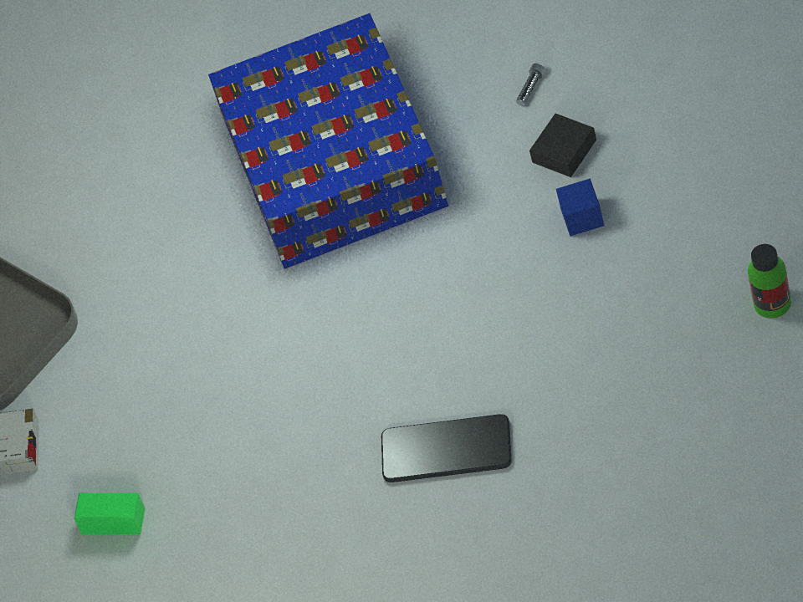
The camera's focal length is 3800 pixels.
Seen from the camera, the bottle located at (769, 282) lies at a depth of 436 centimeters.
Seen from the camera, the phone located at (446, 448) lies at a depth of 439 centimeters.
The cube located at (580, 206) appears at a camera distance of 451 centimeters.
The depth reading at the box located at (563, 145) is 459 centimeters.
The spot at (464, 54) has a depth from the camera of 473 centimeters.
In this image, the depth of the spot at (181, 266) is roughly 462 centimeters.
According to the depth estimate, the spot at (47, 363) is 457 centimeters from the camera.
